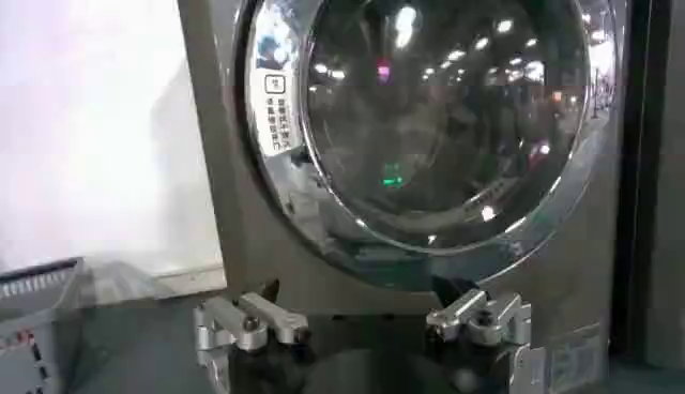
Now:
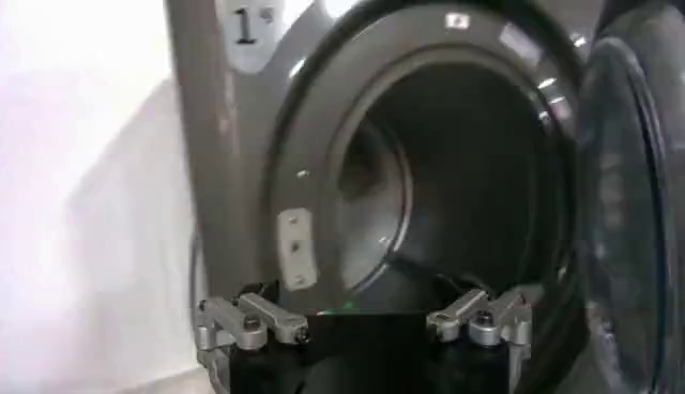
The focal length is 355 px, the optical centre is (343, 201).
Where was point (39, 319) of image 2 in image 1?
[138, 203]
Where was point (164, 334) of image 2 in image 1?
hidden
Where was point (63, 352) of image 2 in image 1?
[156, 230]
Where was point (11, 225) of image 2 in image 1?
[114, 129]
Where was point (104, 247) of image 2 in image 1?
[179, 151]
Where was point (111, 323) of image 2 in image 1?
[187, 212]
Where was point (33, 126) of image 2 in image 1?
[122, 48]
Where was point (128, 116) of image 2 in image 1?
hidden
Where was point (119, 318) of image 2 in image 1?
[193, 209]
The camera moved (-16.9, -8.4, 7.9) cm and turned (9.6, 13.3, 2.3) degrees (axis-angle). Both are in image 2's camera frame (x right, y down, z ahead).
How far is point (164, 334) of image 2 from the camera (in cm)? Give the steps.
In image 1: hidden, so can't triangulate
Estimated depth ≈ 108.1 cm
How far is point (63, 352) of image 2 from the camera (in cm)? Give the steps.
In image 1: (156, 230)
Lens distortion: small
With the camera's turn undone = (156, 230) rotated by (-9.6, -13.3, -2.3) degrees = (27, 313)
Disparity in y = 313 - 352 = -39 px
Pixels from centre = 313 - 201 = 112 px
Depth = (focal length × move down - pixels from centre × move ahead) / disparity = (355 × (-8.4) - 112 × 7.9) / (-39) = (-2982 - 884.8) / (-39) = -3866.8 / (-39) = 99.1 cm
